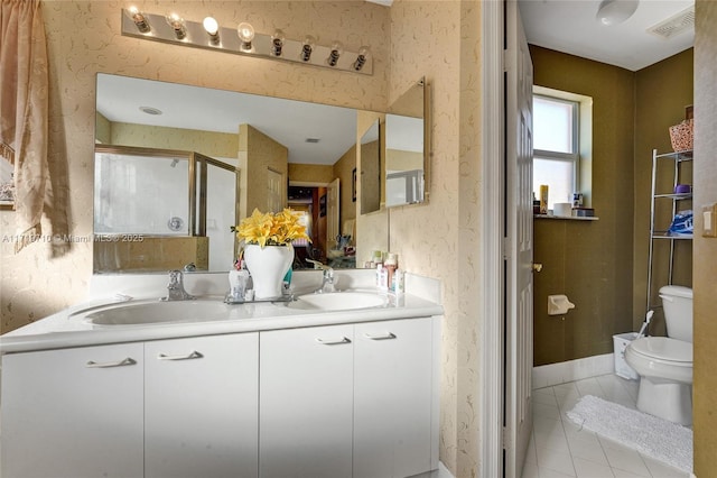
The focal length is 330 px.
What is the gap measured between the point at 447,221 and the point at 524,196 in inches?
18.4

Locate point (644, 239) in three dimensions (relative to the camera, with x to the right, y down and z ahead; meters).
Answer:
(2.32, 0.00, 2.66)

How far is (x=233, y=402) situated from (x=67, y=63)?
1.66 metres

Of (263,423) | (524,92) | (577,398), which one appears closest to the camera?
(263,423)

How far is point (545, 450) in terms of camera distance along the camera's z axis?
5.69 feet

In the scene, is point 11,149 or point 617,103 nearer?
point 11,149

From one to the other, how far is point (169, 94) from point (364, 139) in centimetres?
104

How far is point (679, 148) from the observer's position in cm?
229

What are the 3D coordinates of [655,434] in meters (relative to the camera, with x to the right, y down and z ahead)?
(1.65, 1.08, 1.82)

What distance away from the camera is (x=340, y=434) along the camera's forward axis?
1.31 m

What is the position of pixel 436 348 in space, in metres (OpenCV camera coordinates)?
(0.35, 0.49, 1.46)

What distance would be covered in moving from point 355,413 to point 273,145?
54.3 inches

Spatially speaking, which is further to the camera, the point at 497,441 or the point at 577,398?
the point at 577,398

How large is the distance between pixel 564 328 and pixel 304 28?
270 centimetres

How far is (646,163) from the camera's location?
8.61 ft

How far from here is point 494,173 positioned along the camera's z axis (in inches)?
51.4

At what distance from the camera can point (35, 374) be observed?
3.29 ft

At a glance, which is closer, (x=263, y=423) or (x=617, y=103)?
(x=263, y=423)

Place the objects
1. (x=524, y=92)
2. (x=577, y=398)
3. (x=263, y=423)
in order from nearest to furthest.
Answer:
1. (x=263, y=423)
2. (x=524, y=92)
3. (x=577, y=398)

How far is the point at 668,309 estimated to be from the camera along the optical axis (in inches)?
89.7

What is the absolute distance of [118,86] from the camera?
155cm

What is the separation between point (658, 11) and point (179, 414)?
10.7 ft

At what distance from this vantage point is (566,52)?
8.05 ft
